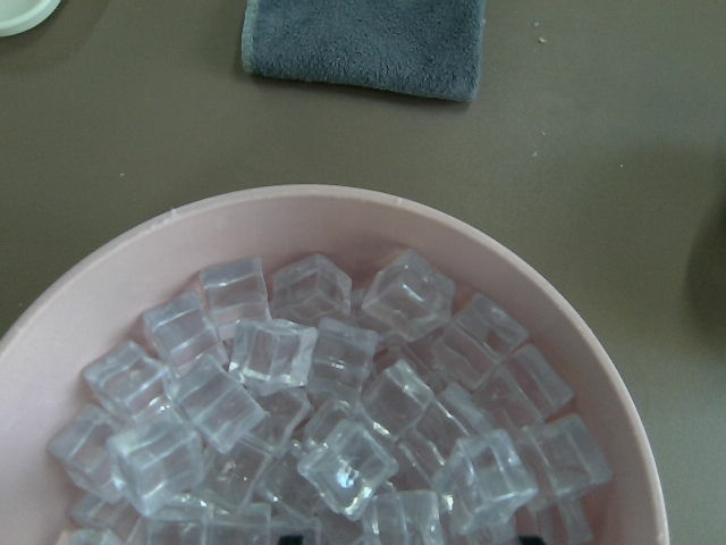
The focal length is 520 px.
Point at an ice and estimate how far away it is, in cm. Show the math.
Position in the image: (273, 351)
Opposite edges: (234, 348), (310, 366)
Apparent size = √((310 − 234)² + (366 − 348)²) = 78 px
Real size ≈ 2.8 cm
Depth = focal length × real size / apparent size = 520 × 2.8 / 78 = 18.7 cm
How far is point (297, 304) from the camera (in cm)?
19.5
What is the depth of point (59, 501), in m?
0.179
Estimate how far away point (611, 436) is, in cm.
16.2
